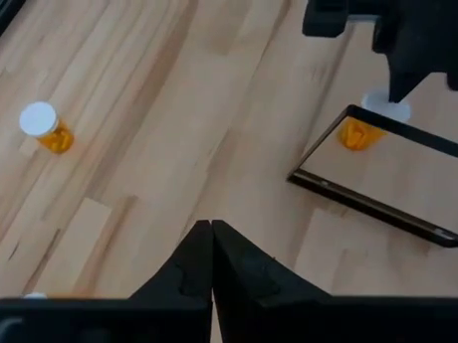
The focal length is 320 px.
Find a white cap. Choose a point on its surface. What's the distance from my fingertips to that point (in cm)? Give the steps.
Where the fingertips would meet: pixel (213, 238), depth ≈ 11.0 cm
White cap: pixel (38, 115), depth ≈ 38.5 cm
Ahead = object depth − fingertip depth = 38.5 − 11.0 = 27.5 cm
Right of the fingertips ≈ -18.4 cm
Down from the fingertips ≈ -9.8 cm
Total distance = √(ahead² + right² + down²) = √(27.5² + (-18.4)² + (-9.8)²) = 34.5 cm
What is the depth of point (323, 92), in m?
0.448
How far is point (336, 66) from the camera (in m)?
0.459
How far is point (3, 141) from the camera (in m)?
0.451
